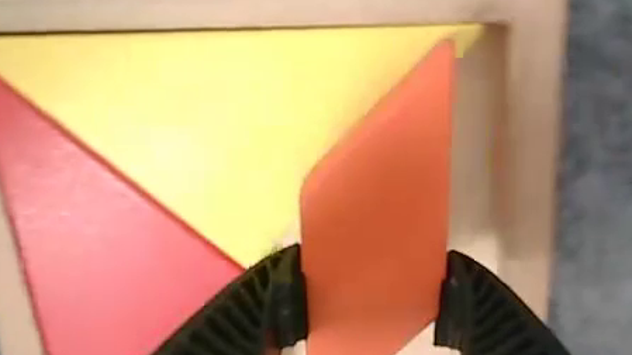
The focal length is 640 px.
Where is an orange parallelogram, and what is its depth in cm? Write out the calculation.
Position in the image: (377, 241)
Edges: (300, 226), (446, 234)
Apparent size = sqrt((446 - 300)^2 + (234 - 226)^2) = 146 px
Physical size: about 2.7 cm
Distance = focal length * physical size / apparent size = 640 * 2.7 / 146 = 11.8 cm
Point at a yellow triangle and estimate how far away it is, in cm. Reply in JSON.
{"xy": [217, 128], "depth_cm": 12.9}
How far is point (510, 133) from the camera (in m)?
0.130
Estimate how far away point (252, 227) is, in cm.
13.7
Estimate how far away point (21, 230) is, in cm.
14.0
